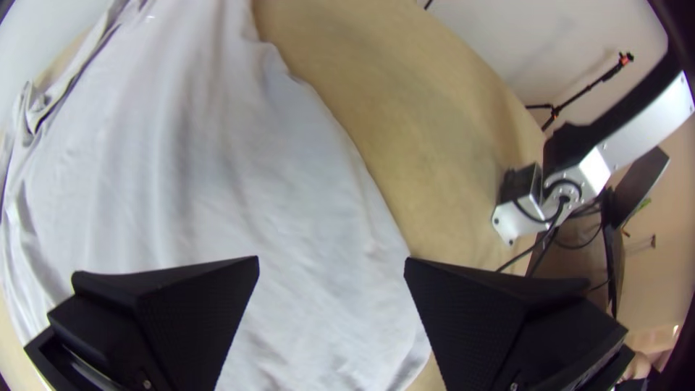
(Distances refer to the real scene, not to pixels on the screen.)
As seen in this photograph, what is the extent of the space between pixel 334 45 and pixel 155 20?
0.26m

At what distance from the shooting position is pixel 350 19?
0.963 ft

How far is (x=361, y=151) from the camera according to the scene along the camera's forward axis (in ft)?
0.77

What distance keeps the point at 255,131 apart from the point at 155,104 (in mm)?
114

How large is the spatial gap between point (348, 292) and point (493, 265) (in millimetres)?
185

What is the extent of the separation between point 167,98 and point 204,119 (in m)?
0.05

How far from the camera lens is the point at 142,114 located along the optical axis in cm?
18.4

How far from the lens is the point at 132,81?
0.616 ft

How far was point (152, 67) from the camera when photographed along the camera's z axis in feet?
0.65

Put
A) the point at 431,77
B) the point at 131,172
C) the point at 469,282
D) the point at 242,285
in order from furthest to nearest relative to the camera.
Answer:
1. the point at 431,77
2. the point at 131,172
3. the point at 242,285
4. the point at 469,282

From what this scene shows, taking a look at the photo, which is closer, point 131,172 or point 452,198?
point 131,172

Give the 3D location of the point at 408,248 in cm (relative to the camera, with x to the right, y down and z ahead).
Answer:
(7.1, 4.7, 22.1)

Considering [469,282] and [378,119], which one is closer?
[469,282]

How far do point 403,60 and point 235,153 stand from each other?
252 millimetres

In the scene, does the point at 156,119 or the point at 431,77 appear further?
the point at 431,77

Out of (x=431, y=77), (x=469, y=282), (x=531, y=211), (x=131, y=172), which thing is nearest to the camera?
(x=469, y=282)

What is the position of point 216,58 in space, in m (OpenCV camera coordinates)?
(-0.125, -0.153, 0.221)

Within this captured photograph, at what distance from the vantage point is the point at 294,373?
0.17 metres

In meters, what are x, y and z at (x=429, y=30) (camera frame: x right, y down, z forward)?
(0.174, -0.301, 0.347)

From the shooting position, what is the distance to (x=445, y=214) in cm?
24.3

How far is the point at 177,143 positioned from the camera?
0.619 ft

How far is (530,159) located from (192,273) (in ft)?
1.57

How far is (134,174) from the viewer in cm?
17.0
